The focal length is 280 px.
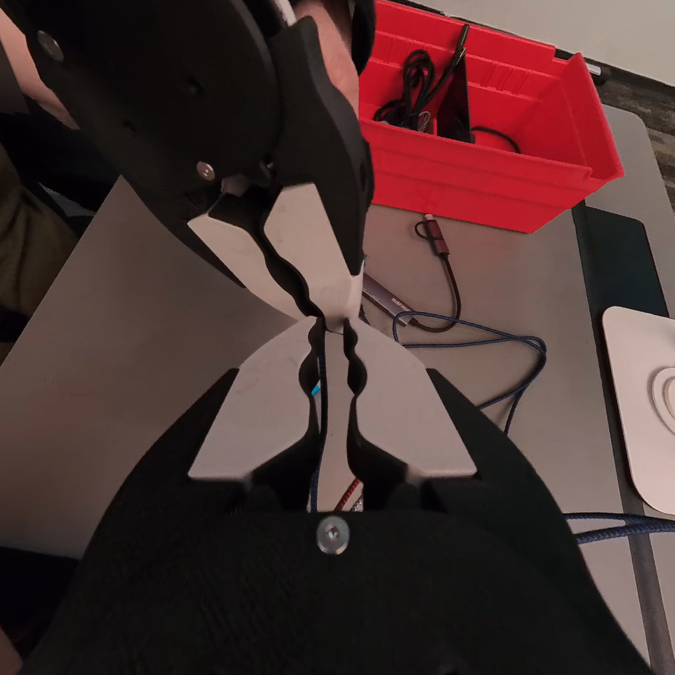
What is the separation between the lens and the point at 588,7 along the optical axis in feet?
5.956

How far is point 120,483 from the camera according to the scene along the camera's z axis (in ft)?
0.726

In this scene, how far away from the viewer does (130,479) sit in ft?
0.207

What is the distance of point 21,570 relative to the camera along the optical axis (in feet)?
0.613

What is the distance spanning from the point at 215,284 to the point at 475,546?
0.297 metres

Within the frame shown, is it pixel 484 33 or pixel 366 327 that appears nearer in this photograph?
pixel 366 327

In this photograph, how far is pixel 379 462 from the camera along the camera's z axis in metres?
0.068

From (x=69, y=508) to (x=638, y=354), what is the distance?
580 mm

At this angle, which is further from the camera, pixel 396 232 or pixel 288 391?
pixel 396 232

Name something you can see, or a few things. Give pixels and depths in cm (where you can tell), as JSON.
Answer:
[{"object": "red bin", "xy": [475, 182], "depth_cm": 30.4}, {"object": "blue braided usb-c cable", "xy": [475, 343]}, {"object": "grey table", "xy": [146, 328], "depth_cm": 26.5}, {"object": "reddish plug", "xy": [436, 237], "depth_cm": 34.1}, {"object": "red braided cable", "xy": [347, 493]}, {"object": "slim grey hub", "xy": [387, 301], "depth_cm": 30.5}]

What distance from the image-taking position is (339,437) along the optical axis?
0.847 ft

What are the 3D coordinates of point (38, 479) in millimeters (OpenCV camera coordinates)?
(-226, 107, 214)

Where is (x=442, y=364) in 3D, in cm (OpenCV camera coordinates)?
(11.0, 2.8, 29.7)

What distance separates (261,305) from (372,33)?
0.219m

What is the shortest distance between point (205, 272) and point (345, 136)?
0.844 ft

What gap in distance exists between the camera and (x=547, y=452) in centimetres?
28.2

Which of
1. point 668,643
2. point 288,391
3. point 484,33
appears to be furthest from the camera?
point 484,33

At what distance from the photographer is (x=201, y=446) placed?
0.070m
